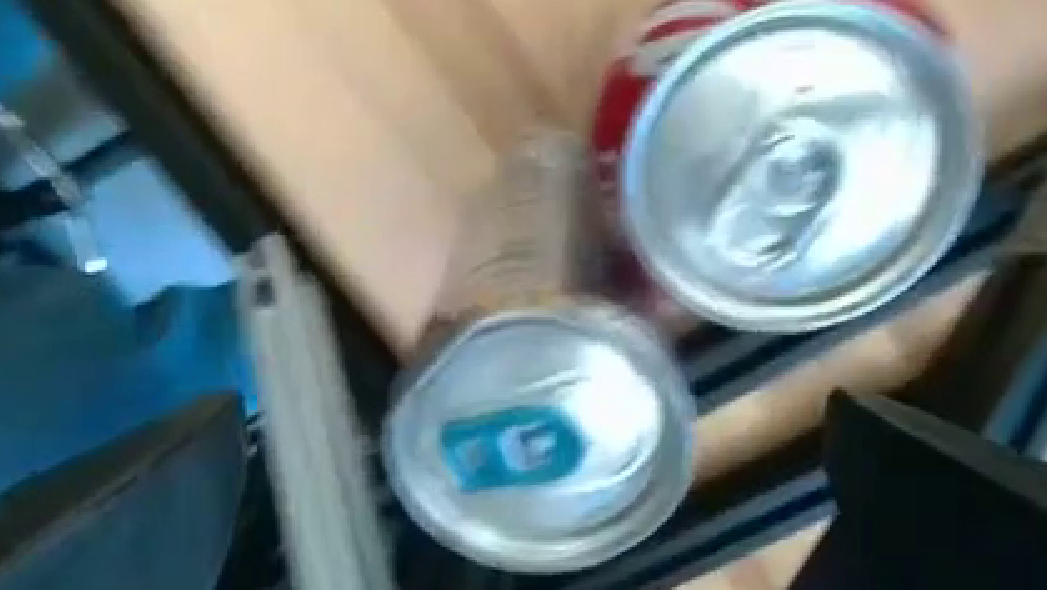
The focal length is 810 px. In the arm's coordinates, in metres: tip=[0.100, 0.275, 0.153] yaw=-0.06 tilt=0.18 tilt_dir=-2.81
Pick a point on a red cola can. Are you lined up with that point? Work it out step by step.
Red cola can: pixel (785, 118)
Spot straight below the gripper: (569, 328)
Gap right in the picture ≈ 0.032 m
Gap up in the picture ≈ 0.034 m
Picture right, in the arm's axes = (cos(yaw), sin(yaw)) = (cos(-0.06), sin(-0.06)) = (0.998, -0.060)
Picture up, in the arm's axes = (-sin(yaw), cos(yaw)) = (0.060, 0.998)
Move = gap right × picture right + gap up × picture up = 0.032 × (0.998, -0.060) + 0.034 × (0.060, 0.998) = (0.034, 0.032) m
Goal = tip + move = (0.100, 0.275) + (0.034, 0.032) = (0.134, 0.307) m
Length of the move = √(0.034² + 0.032²) = 0.047 m
Lined up (within 0.02 m)? 0.047 ≥ 0.02, so no
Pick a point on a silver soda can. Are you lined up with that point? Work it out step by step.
Silver soda can: pixel (540, 418)
Spot straight below the gripper: (569, 328)
Gap right in the picture ≈ -0.003 m
Gap up in the picture ≈ -0.015 m
Picture right, in the arm's axes = (cos(yaw), sin(yaw)) = (cos(-0.06), sin(-0.06)) = (0.998, -0.060)
Picture up, in the arm's axes = (-sin(yaw), cos(yaw)) = (0.060, 0.998)
Move = gap right × picture right + gap up × picture up = -0.003 × (0.998, -0.060) + (-0.015) × (0.060, 0.998) = (-0.004, -0.015) m
Goal = tip + move = (0.100, 0.275) + (-0.004, -0.015) = (0.096, 0.260) m
Length of the move = √((-0.004)² + (-0.015)²) = 0.016 m
Lined up (within 0.02 m)? 0.016 < 0.02, so yes
